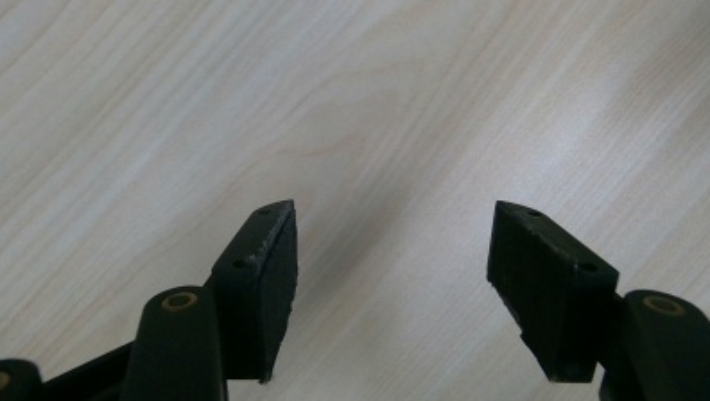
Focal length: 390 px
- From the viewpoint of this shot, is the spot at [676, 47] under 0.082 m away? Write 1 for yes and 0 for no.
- 0
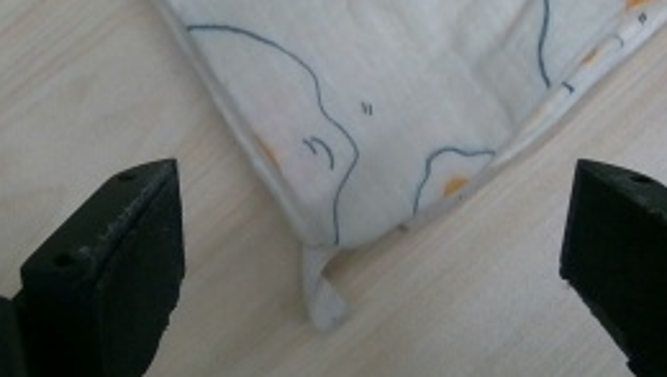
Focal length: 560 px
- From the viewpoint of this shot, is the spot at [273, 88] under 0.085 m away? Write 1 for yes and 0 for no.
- 0
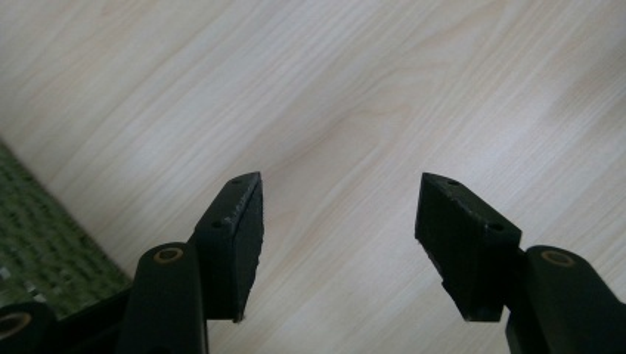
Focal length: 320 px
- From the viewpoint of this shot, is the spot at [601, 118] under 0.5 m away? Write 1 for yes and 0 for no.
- 1
